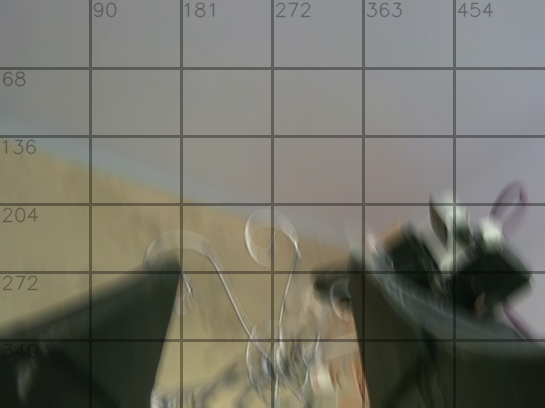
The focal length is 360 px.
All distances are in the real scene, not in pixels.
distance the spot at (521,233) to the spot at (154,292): 936 millimeters.
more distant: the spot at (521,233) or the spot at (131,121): The spot at (521,233).
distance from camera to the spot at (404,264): 371 millimeters.
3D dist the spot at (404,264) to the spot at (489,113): 585 millimeters.
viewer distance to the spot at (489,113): 764 millimeters.
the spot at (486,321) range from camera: 390 millimeters.
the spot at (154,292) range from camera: 119 millimeters.
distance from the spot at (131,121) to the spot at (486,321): 634 millimeters.
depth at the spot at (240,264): 752 millimeters.
